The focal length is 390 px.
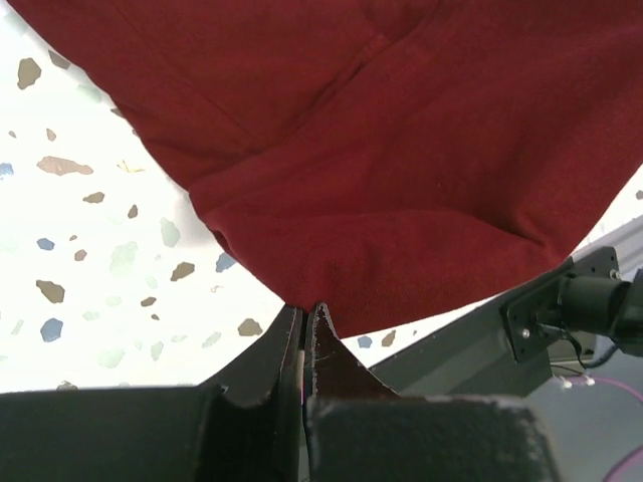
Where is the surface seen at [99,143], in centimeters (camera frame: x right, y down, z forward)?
(-15.4, -6.8, 26.2)

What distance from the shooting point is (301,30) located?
0.912 feet

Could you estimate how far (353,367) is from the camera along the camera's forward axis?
0.084 m

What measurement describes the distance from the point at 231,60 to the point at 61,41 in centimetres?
10.3

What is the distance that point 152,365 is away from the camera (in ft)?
0.924

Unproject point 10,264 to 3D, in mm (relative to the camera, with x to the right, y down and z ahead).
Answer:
(-201, 13, 245)

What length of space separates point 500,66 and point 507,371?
32.7cm

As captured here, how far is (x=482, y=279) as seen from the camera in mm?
157

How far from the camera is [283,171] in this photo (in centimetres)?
26.5

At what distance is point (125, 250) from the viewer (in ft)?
0.890

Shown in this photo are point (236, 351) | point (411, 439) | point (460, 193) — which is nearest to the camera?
point (411, 439)

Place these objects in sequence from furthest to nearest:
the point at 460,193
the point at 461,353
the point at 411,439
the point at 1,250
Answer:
the point at 461,353
the point at 1,250
the point at 460,193
the point at 411,439

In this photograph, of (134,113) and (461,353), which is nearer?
(134,113)

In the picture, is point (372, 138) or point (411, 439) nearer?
point (411, 439)

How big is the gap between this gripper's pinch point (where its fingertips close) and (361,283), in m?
0.023

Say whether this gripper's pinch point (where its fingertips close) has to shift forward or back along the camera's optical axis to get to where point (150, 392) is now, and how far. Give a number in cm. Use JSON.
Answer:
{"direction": "back", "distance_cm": 11.5}

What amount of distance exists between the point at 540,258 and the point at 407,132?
137 millimetres

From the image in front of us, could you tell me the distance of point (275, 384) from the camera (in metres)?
0.073

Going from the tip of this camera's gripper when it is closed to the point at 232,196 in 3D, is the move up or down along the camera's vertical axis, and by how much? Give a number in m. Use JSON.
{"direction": "up", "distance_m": 0.055}

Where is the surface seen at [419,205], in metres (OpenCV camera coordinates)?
(0.056, -0.024, 0.241)

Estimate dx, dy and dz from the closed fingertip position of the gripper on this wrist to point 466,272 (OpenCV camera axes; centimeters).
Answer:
(6.3, -1.3, 0.7)

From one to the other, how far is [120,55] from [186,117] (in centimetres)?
5.4

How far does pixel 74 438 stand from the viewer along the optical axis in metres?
0.031

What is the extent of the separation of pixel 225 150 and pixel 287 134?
0.150ft

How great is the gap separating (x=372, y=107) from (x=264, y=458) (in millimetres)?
260

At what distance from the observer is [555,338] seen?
0.447 metres

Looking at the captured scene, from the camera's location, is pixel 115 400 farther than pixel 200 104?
No
